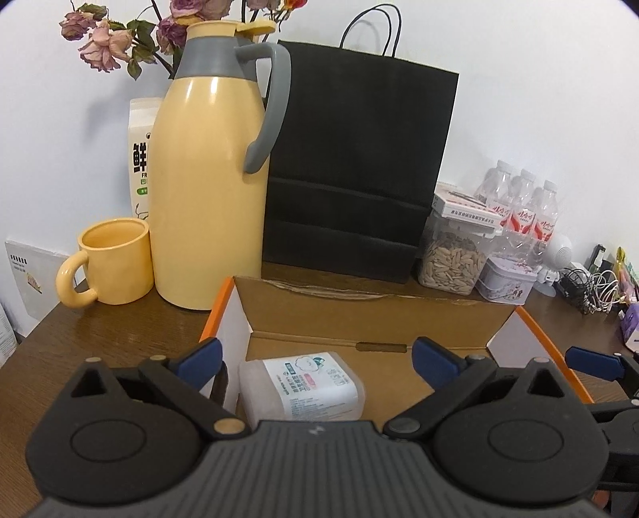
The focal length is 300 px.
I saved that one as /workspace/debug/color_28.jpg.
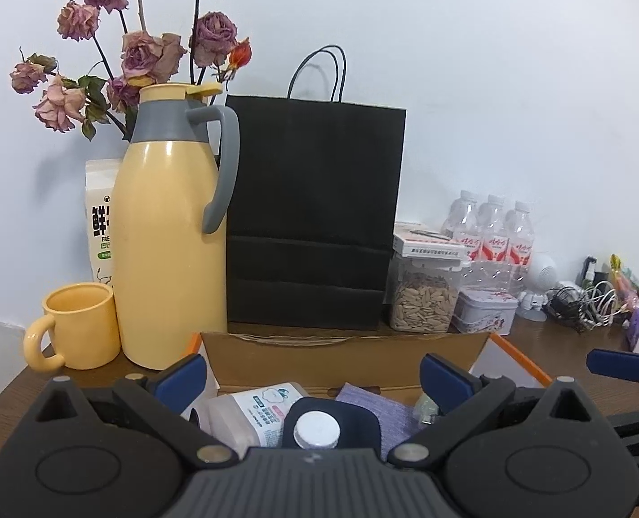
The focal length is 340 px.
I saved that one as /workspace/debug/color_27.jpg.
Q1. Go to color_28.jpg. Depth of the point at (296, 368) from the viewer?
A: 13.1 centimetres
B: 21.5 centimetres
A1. B

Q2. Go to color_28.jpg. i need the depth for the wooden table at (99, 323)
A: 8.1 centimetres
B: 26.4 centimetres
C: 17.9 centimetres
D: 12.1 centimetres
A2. B

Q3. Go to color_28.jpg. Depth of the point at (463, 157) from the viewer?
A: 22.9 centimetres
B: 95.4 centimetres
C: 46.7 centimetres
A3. C

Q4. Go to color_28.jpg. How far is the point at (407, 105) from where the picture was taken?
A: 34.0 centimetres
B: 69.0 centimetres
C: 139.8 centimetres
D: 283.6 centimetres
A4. A

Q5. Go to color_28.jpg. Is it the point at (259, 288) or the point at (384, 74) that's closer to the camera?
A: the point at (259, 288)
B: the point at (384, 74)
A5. A

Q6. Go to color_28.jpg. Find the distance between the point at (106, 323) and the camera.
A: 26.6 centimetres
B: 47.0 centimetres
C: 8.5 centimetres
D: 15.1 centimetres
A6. A

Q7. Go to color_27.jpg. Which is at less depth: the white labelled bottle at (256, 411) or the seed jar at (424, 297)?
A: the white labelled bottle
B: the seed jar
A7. A

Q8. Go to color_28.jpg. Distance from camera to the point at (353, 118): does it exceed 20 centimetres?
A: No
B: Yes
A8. B

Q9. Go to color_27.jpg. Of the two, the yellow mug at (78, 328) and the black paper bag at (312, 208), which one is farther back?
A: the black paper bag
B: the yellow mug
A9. A

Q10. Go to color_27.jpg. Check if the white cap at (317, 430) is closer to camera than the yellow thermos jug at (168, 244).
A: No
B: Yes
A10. B

